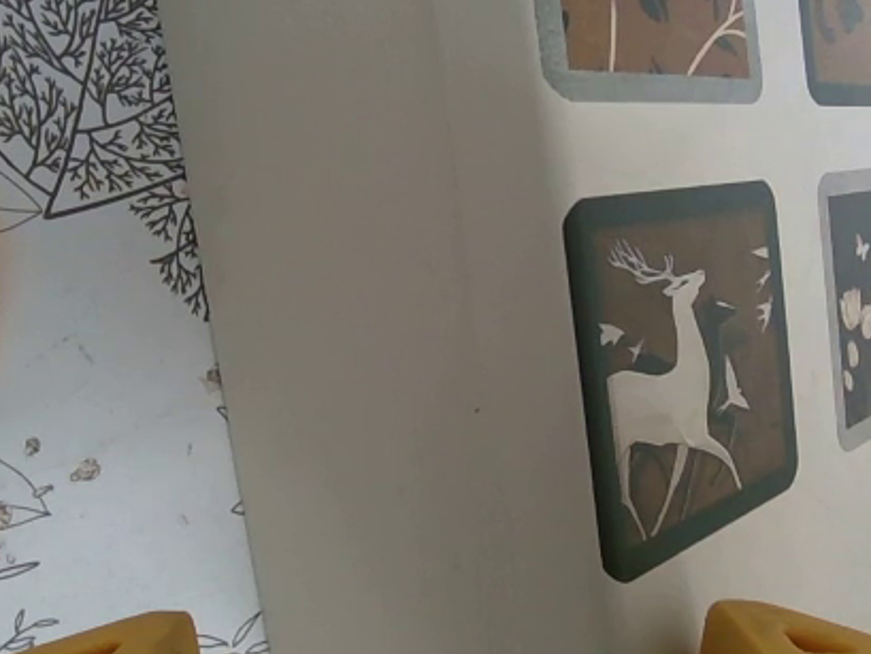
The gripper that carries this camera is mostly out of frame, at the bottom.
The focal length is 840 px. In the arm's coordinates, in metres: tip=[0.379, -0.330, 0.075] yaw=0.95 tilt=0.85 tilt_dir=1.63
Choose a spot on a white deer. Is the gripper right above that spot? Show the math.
White deer: pixel (678, 378)
Going straight down, the gripper lands at: (448, 649)
Gap right in the picture ≈ 0.015 m
Gap up in the picture ≈ 0.030 m
Picture right, in the arm's axes = (cos(yaw), sin(yaw)) = (cos(0.95), sin(0.95)) = (0.582, 0.813)
Picture up, in the arm's axes = (-sin(yaw), cos(yaw)) = (-0.813, 0.582)
Move = gap right × picture right + gap up × picture up = 0.015 × (0.582, 0.813) + 0.030 × (-0.813, 0.582) = (-0.016, 0.030) m
Goal = tip + move = (0.379, -0.330) + (-0.016, 0.030) = (0.363, -0.300) m
Distance to move = √((-0.016)² + 0.030²) = 0.034 m
Lined up (within 0.02 m)? 0.034 ≥ 0.02, so no
